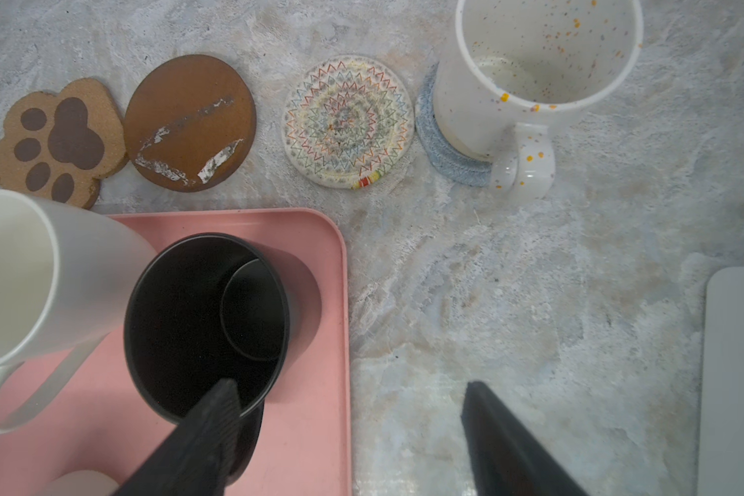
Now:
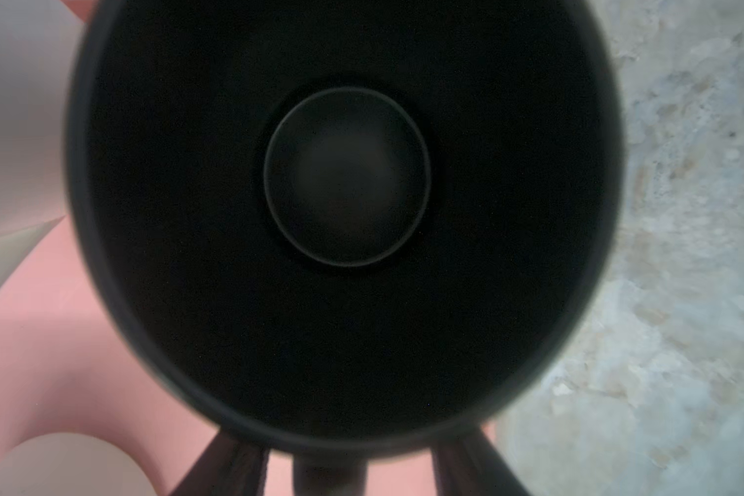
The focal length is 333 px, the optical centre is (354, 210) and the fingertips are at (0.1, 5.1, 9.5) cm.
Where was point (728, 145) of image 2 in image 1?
[495, 286]
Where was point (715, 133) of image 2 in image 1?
[486, 279]
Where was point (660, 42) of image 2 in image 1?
[446, 228]
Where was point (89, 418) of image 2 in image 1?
[100, 460]
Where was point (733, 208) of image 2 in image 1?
[504, 326]
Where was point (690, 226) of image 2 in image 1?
[479, 337]
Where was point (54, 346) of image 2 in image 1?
[90, 411]
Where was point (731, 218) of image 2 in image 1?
[504, 333]
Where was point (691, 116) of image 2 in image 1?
[470, 269]
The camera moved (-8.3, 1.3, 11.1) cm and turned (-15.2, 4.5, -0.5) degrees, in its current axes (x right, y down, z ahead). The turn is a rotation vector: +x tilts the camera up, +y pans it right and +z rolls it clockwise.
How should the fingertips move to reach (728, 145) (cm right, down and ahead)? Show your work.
In image 1: (495, 286)
Lens distortion: small
With the camera's turn undone = (495, 286) rotated by (15.2, -4.5, 0.5) degrees = (462, 197)
Disparity in x = 462 − 728 = -266 px
Pixels from centre = 462 − 354 = 108 px
Depth = (focal length × move right − pixels from centre × move ahead) / disparity = (333 × (-8.3) − 108 × 11.1) / (-266) = (-2763.9 − 1198.8) / (-266) = -3962.7 / (-266) = 14.9 cm
Right of the camera ≈ 16.9 cm
Down from the camera ≈ -2.7 cm
Offset = (right, down, depth) − fingertips = (16.9, -2.7, 14.9) − (0.1, 5.1, 9.5) = (16.8, -7.8, 5.4) cm
Between the fingers? no
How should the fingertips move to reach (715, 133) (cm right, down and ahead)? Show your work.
In image 1: (486, 279)
Lens distortion: small
With the camera's turn undone = (486, 279) rotated by (15.2, -4.5, 0.5) degrees = (454, 190)
Disparity in x = 454 − 715 = -261 px
Pixels from centre = 454 − 354 = 100 px
Depth = (focal length × move right − pixels from centre × move ahead) / disparity = (333 × (-8.3) − 100 × 11.1) / (-261) = (-2763.9 − 1110) / (-261) = -3873.9 / (-261) = 14.8 cm
Right of the camera ≈ 16.2 cm
Down from the camera ≈ -3.2 cm
Offset = (right, down, depth) − fingertips = (16.2, -3.2, 14.8) − (0.1, 5.1, 9.5) = (16.1, -8.3, 5.3) cm
Between the fingers? no
